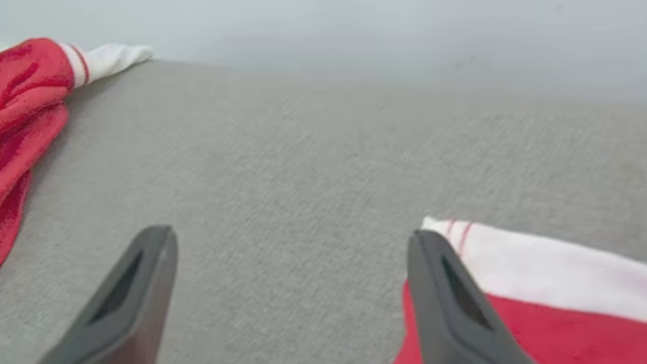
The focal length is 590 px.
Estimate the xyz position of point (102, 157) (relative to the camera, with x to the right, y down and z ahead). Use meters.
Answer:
(-0.154, -0.017, 0.405)

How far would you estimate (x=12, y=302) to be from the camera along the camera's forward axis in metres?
0.32

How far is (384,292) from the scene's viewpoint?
0.880 ft

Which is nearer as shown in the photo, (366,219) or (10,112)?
(366,219)

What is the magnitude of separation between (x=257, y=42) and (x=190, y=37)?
12.0 cm

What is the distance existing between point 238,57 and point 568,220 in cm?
61.7

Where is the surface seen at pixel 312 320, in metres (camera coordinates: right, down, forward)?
(-0.005, 0.062, 0.266)

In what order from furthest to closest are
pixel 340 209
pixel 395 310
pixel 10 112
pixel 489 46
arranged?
1. pixel 489 46
2. pixel 10 112
3. pixel 340 209
4. pixel 395 310

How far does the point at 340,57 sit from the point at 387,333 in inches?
20.85

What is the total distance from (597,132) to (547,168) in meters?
0.04

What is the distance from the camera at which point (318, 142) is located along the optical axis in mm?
364

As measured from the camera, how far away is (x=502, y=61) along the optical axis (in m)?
0.63

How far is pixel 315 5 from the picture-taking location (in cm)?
69.2

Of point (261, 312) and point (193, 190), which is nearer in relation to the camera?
point (261, 312)

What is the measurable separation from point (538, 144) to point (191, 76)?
27.5cm

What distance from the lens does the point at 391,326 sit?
0.26 m

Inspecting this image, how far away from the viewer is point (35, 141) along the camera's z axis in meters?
0.41

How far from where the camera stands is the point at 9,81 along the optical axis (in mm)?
439

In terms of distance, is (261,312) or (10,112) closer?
(261,312)

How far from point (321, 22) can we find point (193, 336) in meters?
0.51

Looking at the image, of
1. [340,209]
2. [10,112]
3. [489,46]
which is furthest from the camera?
[489,46]

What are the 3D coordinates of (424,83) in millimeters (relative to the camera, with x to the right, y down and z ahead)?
(117, -116, 698)

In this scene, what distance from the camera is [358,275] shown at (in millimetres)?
279
